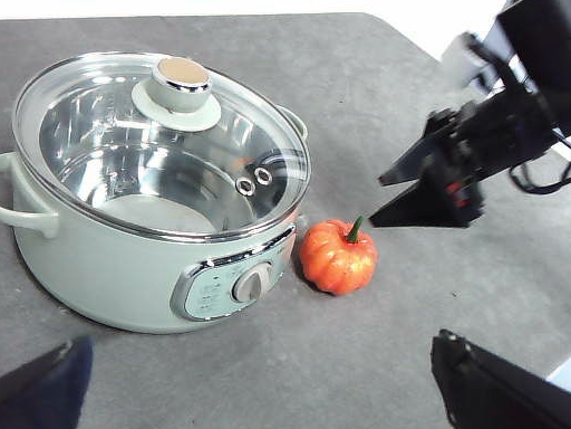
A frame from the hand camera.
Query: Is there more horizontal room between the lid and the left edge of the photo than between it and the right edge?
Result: no
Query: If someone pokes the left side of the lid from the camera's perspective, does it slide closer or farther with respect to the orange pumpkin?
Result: closer
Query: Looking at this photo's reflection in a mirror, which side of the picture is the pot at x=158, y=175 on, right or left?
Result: right
